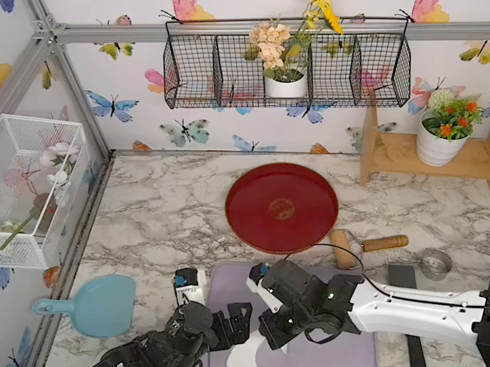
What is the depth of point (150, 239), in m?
1.041
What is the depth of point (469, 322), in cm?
47.6
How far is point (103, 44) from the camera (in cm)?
100.3
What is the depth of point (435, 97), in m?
1.042
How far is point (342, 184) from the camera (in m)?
1.164
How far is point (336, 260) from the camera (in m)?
0.987
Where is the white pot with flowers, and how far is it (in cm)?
(283, 84), 93.4 cm
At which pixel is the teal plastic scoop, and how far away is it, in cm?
(102, 305), 93.4 cm
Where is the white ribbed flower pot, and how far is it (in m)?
(433, 151), 1.050 m
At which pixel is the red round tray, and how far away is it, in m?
(280, 207), 1.102 m
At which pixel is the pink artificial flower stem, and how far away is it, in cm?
(57, 155), 77.7 cm
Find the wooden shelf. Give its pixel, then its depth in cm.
(487, 159), 112.1 cm
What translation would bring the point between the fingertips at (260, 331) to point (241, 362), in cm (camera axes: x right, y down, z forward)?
-3.9, 7.3, 2.2
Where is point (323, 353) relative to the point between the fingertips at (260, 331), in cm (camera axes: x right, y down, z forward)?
13.1, 6.0, 3.9
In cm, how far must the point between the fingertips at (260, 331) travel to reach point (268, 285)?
20.8
